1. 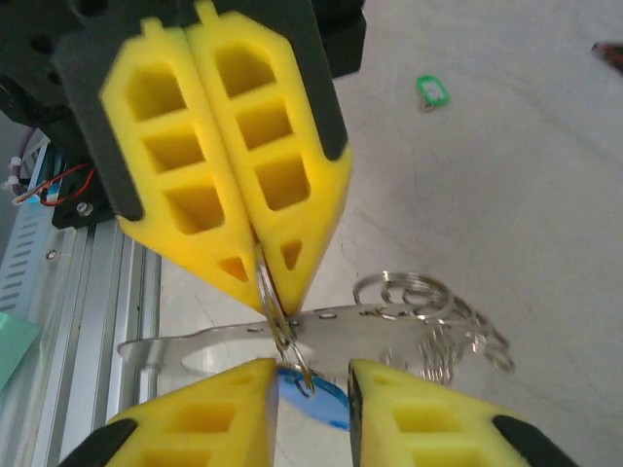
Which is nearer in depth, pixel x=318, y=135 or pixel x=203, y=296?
Pixel x=318, y=135

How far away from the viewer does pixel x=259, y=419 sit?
6.6 centimetres

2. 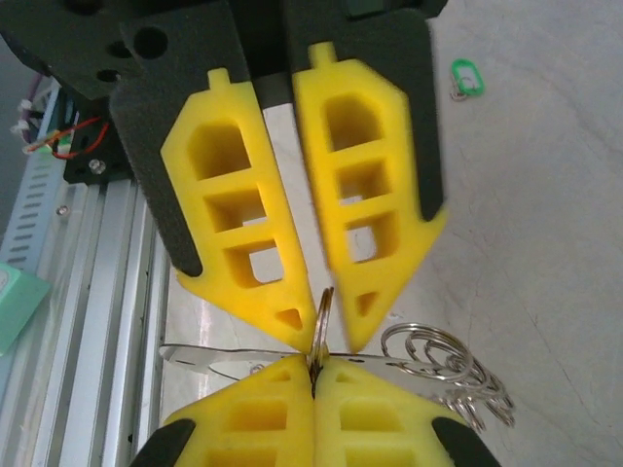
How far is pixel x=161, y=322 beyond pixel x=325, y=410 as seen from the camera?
21.7 centimetres

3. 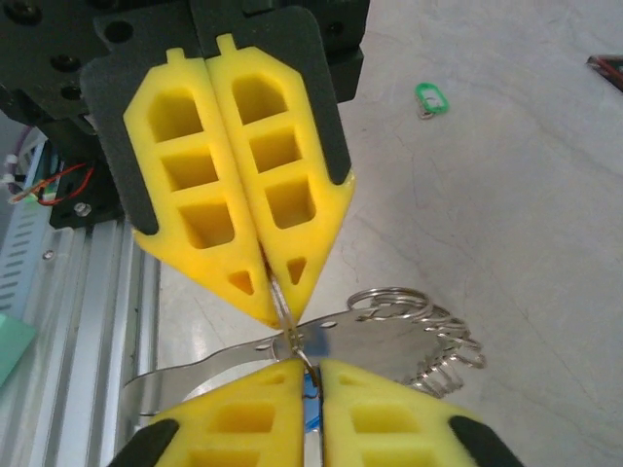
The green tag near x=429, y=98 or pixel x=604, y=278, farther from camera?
The green tag near x=429, y=98

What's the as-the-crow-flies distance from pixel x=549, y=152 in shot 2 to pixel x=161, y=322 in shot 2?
33.5 centimetres

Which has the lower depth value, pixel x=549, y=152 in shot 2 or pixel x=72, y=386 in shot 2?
Pixel x=72, y=386 in shot 2

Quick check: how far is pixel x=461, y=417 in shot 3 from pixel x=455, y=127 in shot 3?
33.7 centimetres

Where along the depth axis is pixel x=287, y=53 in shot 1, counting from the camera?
7.7 centimetres

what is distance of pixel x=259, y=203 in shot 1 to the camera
7.9 centimetres

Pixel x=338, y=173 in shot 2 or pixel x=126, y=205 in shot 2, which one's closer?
Pixel x=338, y=173 in shot 2

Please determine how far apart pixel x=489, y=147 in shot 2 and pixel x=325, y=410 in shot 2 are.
31.0 centimetres

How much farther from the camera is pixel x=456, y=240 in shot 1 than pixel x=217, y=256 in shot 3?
19.7 centimetres

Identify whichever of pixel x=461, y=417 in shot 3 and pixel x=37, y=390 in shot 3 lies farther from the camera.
Pixel x=37, y=390 in shot 3

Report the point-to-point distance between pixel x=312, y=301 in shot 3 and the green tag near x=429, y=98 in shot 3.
23.8 centimetres

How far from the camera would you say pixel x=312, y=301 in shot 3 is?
27.9 centimetres

